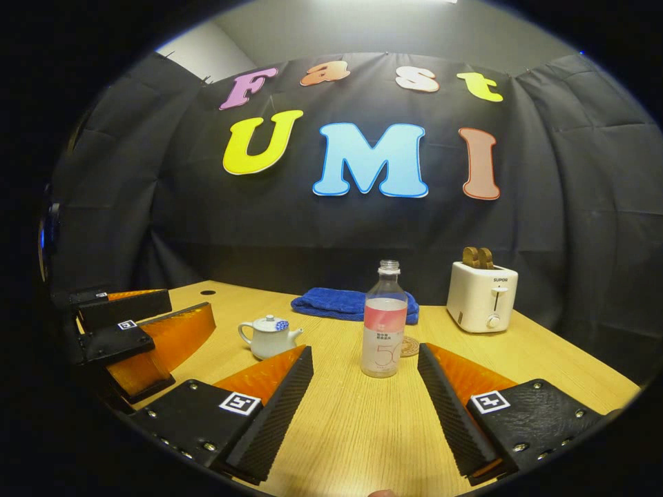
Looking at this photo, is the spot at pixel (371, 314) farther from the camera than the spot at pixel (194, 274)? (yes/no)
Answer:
no
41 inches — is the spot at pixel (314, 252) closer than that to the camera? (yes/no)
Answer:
yes
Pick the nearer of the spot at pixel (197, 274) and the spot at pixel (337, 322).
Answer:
That would be the spot at pixel (337, 322).
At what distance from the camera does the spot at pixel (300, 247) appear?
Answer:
25.1 inches, roughly.
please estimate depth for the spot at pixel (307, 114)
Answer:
Estimated at 25.4 inches.
